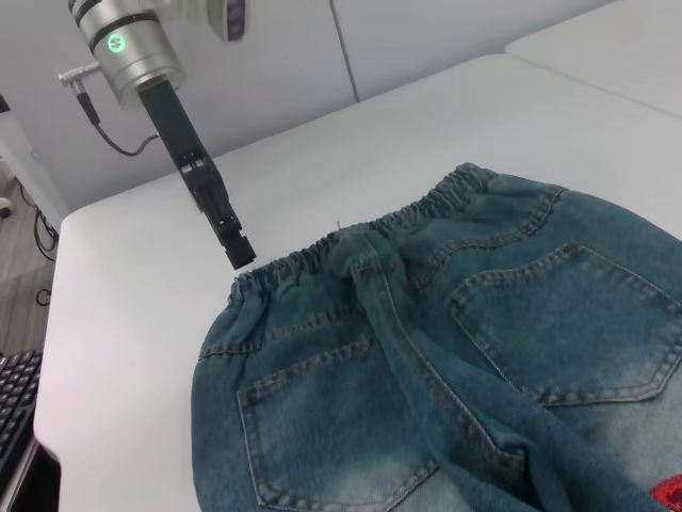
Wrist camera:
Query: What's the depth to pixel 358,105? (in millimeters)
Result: 838 millimeters
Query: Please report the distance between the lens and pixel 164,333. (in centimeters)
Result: 51.5 centimeters
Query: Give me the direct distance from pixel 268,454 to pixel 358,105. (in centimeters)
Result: 56.6 centimeters
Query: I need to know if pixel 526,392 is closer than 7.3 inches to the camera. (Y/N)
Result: N
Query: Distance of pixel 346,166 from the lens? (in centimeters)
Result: 68.6 centimeters
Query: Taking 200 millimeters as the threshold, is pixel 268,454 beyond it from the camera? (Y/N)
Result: Y
